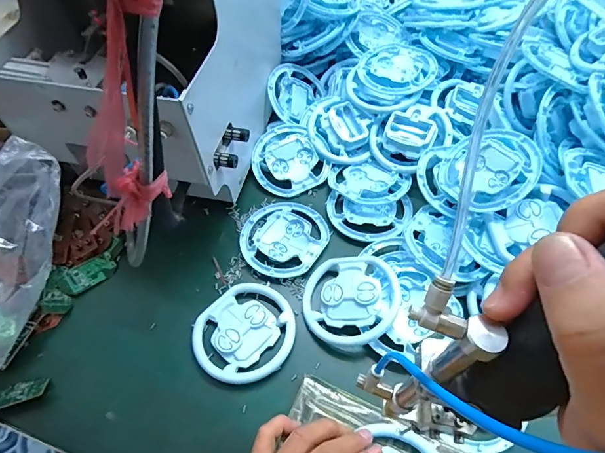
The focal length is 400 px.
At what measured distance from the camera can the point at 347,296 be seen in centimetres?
42.1

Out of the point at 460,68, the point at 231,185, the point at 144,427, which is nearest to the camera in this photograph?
the point at 144,427

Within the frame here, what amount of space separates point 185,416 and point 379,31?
575 millimetres

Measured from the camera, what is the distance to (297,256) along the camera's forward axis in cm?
46.5

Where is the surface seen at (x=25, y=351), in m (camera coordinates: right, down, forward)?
(-0.285, 0.129, 0.416)

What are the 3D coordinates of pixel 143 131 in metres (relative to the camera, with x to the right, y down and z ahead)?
(-0.087, -0.052, 0.219)

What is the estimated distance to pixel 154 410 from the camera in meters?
0.383

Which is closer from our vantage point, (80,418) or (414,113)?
(80,418)

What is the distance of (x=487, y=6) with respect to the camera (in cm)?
62.9

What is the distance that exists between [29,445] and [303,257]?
0.620m

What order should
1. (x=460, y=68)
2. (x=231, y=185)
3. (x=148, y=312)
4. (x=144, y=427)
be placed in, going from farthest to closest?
(x=460, y=68), (x=231, y=185), (x=148, y=312), (x=144, y=427)

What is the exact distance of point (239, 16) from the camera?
42.4 centimetres

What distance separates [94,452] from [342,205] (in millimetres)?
361

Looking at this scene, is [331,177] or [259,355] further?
[331,177]

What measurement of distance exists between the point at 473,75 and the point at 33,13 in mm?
555

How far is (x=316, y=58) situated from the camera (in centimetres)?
62.6

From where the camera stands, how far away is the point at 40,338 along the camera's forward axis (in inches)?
16.90

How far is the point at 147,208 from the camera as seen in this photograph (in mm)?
264

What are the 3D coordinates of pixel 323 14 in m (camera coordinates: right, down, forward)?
(0.030, -0.309, 0.579)

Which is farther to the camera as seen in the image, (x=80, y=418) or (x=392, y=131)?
(x=392, y=131)

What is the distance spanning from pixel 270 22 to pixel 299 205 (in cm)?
25.7

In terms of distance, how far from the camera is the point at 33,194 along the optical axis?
1.286 feet

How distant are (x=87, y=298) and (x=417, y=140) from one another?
43.7cm
